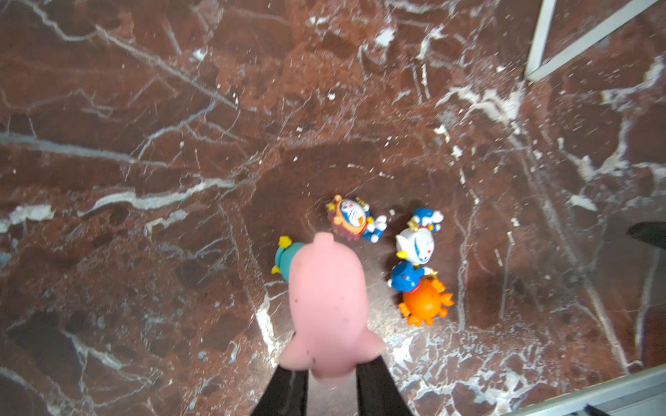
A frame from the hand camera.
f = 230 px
Input: Along the viewing direction, how far away is the round pink plastic pig at <326, 305>, in centimetres? Round it. Reply in plain English.
Output: 8 centimeters, roughly.
Input: Along the viewing direction, how far away is point <153, 75>, in centimetres? Round it. Reply in plain English.
Output: 21 centimeters, roughly.
Input: Along the viewing direction, how far away is point <599, 252>, in centimetres? Round it. Reply in plain English.
Output: 22 centimeters, roughly.
Input: Along the viewing direction, how far away is point <429, 180>, in centimetres? Round it. Reply in plain English.
Output: 22 centimeters, roughly.
Input: Along the viewing direction, how far away is point <385, 375>, in centimetres? Round it. Reply in plain English.
Output: 7 centimeters, roughly.
Input: Along the viewing direction, how far away is point <138, 66>, in centimetres? Round it. Reply in plain English.
Output: 21 centimeters, roughly.
Input: is point <299, 171> closer than 48 centimeters to the camera
Write 1 for yes and 0 for no.
Output: 1
